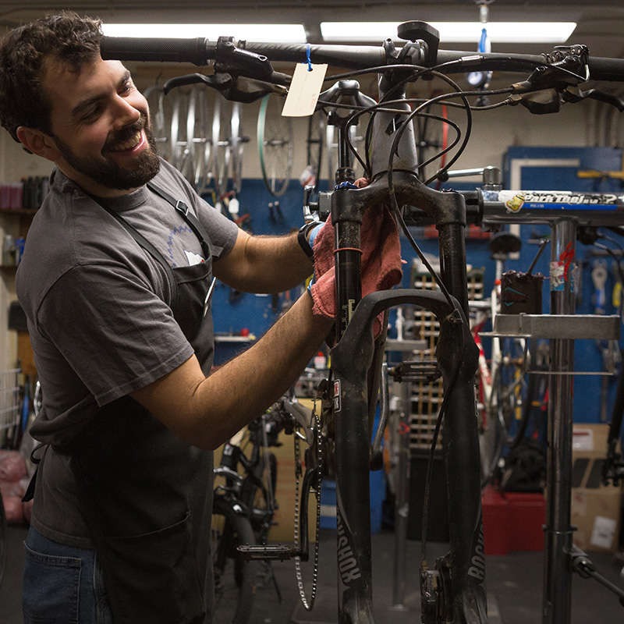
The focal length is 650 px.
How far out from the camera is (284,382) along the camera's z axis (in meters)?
1.14

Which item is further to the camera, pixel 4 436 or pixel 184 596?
pixel 4 436

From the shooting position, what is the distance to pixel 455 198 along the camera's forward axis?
3.12ft

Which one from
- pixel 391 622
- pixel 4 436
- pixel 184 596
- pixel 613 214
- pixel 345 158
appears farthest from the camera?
pixel 4 436

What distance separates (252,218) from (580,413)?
3.00 m

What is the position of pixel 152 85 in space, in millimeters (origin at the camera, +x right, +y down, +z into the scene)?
(-1275, -1811, 5176)

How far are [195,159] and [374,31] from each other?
4.93 ft

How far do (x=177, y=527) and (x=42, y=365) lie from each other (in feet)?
1.43

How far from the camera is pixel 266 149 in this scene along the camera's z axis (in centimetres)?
510

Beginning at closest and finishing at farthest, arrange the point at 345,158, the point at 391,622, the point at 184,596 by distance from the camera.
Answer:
the point at 345,158
the point at 184,596
the point at 391,622

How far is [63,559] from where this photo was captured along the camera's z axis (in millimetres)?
1324

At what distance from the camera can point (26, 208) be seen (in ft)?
16.9

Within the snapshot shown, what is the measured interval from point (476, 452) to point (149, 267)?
0.72m

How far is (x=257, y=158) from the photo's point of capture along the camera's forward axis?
5355 mm

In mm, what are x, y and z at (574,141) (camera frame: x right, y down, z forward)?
(2167, -1407, 5348)

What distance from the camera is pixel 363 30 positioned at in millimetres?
4199

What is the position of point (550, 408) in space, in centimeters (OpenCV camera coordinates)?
(69, 28, 187)

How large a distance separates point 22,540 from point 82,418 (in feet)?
11.7

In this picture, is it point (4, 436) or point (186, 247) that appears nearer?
point (186, 247)

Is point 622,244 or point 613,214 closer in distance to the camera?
point 613,214

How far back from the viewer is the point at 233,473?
3.07 metres

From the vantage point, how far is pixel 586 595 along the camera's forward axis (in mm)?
3586

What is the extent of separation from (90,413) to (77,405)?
3cm
